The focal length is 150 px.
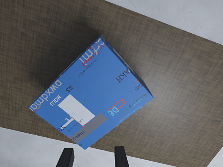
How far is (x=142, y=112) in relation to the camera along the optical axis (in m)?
0.29

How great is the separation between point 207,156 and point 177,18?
0.31m

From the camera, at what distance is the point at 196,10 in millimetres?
226

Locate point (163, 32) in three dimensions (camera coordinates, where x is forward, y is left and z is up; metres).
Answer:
(0.236, -0.081, 0.080)

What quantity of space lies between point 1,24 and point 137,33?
0.21 metres

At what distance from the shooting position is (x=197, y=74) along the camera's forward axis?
26.4 cm

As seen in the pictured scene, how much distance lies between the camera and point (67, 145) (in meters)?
0.32

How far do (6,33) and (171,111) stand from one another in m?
0.31

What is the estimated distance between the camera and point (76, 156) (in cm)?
33.0

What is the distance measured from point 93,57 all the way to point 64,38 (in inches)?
3.24

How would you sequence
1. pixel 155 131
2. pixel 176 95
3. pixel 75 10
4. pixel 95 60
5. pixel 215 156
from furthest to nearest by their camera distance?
pixel 215 156 > pixel 155 131 > pixel 176 95 > pixel 75 10 > pixel 95 60

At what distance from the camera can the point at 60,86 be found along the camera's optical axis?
196mm

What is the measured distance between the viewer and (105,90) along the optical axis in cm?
20.1

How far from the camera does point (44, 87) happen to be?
0.27 metres

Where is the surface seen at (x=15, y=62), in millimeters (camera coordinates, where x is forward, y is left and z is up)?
(246, 158, 35)

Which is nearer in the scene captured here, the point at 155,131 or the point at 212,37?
the point at 212,37
